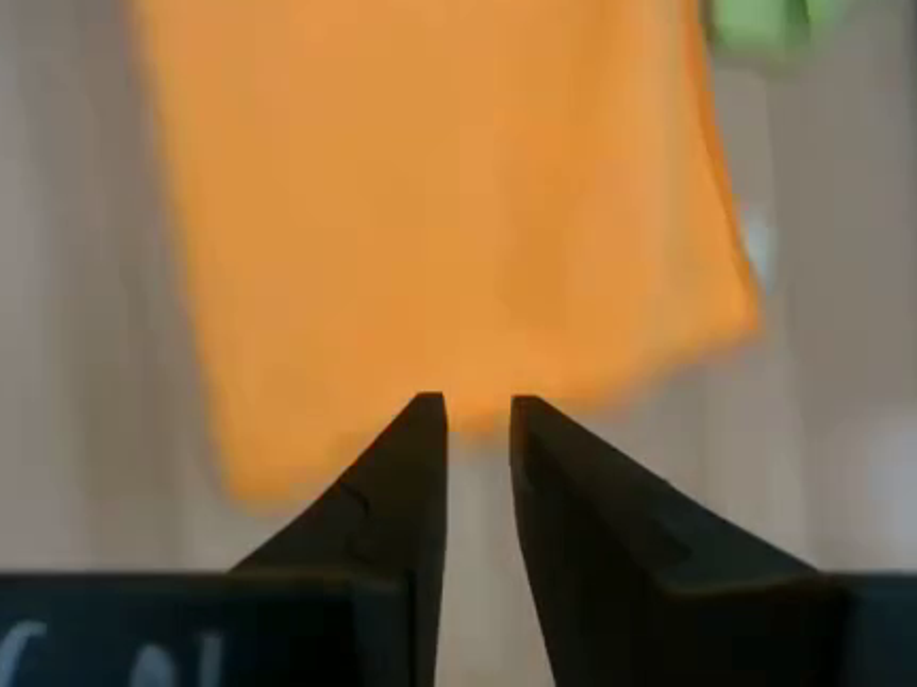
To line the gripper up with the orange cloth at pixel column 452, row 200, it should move 0.003 m to the left and 0.008 m up.
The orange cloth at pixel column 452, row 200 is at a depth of 0.222 m.
